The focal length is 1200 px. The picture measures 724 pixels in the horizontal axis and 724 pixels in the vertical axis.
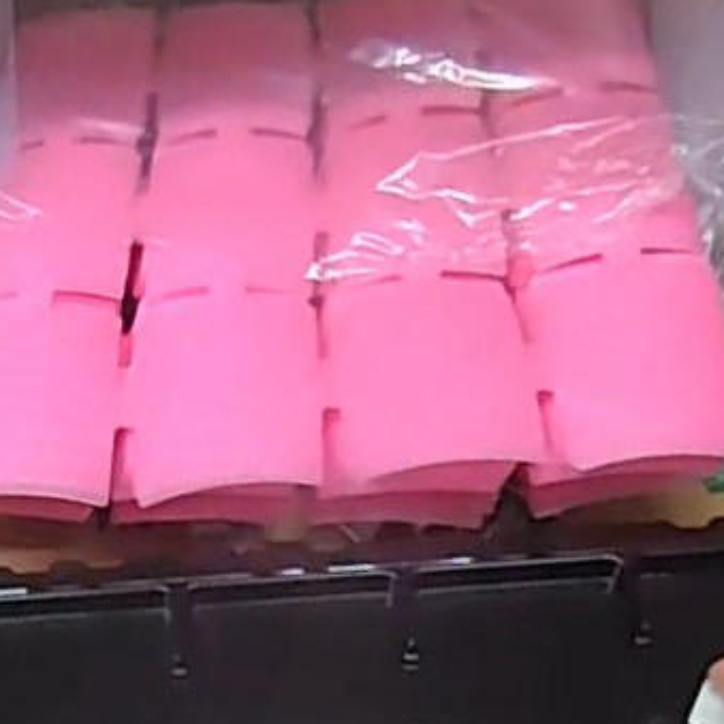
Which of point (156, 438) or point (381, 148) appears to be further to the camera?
point (381, 148)

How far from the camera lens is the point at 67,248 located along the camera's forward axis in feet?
1.67

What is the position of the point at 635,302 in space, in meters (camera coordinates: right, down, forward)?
(0.106, -0.022, 0.480)

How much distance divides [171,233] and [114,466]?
120 millimetres

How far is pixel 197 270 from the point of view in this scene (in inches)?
20.10

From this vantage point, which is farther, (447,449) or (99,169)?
(99,169)

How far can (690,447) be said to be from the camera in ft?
1.45

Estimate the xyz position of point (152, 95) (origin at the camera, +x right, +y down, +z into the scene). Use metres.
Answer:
(-0.102, -0.128, 0.593)

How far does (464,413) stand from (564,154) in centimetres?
13.3

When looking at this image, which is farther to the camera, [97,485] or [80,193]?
[80,193]

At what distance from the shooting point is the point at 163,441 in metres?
0.46

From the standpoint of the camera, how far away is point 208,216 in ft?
1.75

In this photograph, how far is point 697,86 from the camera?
551mm

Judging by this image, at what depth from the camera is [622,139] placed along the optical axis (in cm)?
52.0

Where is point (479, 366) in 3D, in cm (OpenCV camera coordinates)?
(4.5, 0.2, 47.1)

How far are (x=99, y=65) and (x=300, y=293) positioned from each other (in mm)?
186

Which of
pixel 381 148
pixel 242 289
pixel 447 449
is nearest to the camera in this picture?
pixel 447 449

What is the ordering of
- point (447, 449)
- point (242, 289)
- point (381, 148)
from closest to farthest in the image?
1. point (447, 449)
2. point (242, 289)
3. point (381, 148)

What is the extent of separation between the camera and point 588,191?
0.51 metres

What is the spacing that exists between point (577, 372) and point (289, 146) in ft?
0.61

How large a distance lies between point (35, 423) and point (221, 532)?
3.79 inches

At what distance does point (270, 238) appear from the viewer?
1.725ft

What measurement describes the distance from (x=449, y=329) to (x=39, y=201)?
0.613ft
